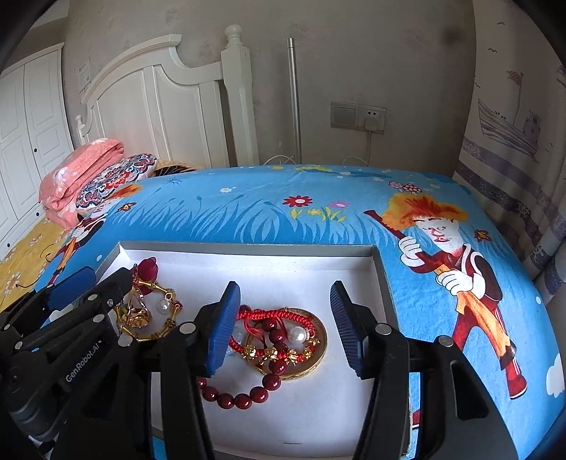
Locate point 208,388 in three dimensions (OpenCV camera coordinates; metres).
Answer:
(-0.051, 0.104, 0.113)

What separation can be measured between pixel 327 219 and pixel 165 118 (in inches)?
34.94

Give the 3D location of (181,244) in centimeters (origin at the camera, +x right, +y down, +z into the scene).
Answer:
(-10.7, 1.1, 20.8)

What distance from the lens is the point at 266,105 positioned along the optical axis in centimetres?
66.1

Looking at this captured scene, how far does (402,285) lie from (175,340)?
196 mm

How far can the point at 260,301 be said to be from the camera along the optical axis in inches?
7.17

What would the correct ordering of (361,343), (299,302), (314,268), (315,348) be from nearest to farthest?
(361,343) → (315,348) → (299,302) → (314,268)

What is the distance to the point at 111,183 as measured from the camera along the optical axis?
540mm

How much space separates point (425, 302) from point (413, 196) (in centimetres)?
21.2

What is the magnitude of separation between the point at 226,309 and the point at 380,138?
709 millimetres

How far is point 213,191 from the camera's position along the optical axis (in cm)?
36.2

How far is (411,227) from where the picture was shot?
253 millimetres

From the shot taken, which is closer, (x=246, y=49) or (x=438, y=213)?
(x=438, y=213)

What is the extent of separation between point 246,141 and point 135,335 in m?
0.693

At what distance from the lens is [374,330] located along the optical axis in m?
0.073

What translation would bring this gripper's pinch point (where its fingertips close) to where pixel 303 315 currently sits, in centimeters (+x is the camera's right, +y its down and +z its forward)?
(1.3, 2.5, 2.9)

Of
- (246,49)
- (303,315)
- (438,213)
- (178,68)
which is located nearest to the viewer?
(303,315)

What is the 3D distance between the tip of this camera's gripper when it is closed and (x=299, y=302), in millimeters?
55

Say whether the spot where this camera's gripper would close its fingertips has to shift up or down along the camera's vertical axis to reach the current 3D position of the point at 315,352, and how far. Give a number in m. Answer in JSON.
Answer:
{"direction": "down", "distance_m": 0.045}

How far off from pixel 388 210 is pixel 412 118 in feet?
1.595

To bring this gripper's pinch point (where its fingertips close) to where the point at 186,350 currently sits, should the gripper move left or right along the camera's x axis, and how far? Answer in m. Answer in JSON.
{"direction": "left", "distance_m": 0.035}

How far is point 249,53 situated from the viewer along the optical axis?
538 millimetres

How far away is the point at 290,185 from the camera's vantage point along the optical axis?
0.353 meters

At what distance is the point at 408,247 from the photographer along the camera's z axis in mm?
226

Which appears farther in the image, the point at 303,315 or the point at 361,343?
the point at 303,315

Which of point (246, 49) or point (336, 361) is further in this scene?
point (246, 49)

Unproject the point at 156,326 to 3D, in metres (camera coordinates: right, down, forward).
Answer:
(-0.117, 0.084, 0.161)
